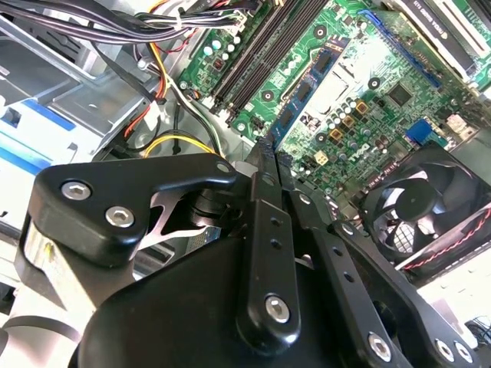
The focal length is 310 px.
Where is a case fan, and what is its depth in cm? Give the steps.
Position in the image: (417, 208)
Opposite edges: (370, 234), (466, 167)
Size in the image = sqrt((466 - 370)^2 + (234 - 167)^2) = 117 px
Actual size ≈ 9.4 cm
Depth = focal length * actual size / size in the image = 310 * 9.4 / 117 = 24.9 cm
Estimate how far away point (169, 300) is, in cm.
6.3
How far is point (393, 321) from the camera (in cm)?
8.8
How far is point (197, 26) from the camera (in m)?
0.22
